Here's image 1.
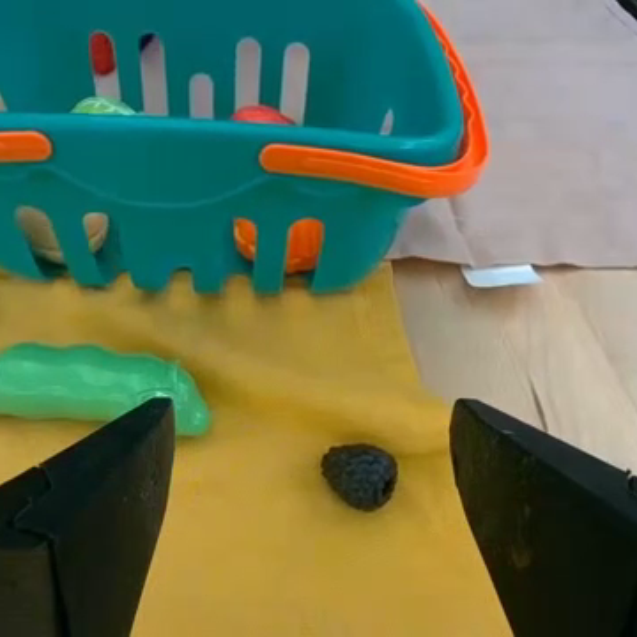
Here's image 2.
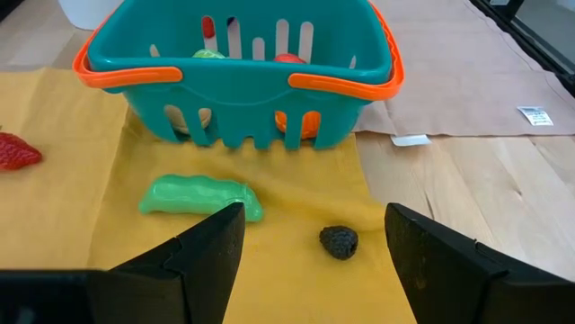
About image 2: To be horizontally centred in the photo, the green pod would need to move right.
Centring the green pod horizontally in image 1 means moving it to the right.
